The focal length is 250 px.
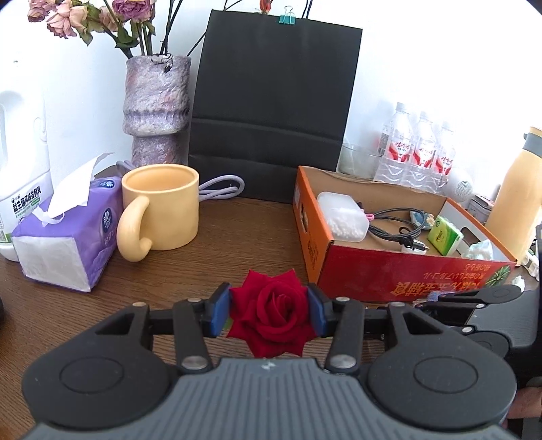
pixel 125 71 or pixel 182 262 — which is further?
pixel 125 71

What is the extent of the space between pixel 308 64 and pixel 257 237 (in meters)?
0.279

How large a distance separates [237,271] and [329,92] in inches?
11.84

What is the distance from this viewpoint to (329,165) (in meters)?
0.410

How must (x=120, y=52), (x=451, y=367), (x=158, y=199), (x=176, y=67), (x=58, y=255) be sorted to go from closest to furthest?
(x=451, y=367)
(x=58, y=255)
(x=158, y=199)
(x=176, y=67)
(x=120, y=52)

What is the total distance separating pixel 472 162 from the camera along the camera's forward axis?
49.1cm

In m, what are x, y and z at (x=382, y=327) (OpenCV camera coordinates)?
(0.045, 0.040, 0.089)

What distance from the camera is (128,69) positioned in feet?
1.082

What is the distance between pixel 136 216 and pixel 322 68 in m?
0.338

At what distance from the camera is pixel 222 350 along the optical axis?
7.25 inches

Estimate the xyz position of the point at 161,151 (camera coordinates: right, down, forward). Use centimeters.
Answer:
(-20.1, -13.9, 42.6)

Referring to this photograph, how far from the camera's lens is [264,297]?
0.426ft

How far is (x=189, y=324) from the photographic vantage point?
8.0 centimetres

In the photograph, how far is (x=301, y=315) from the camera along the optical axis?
0.122 meters

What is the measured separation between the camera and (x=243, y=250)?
0.304 m

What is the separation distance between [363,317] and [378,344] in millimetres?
158

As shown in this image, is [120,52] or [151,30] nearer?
[151,30]

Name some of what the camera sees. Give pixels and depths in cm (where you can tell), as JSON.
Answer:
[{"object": "yellow thermos", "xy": [518, 206]}, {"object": "red cardboard box", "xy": [399, 274], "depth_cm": 22.8}, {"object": "yellow mug", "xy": [159, 210], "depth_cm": 25.0}]
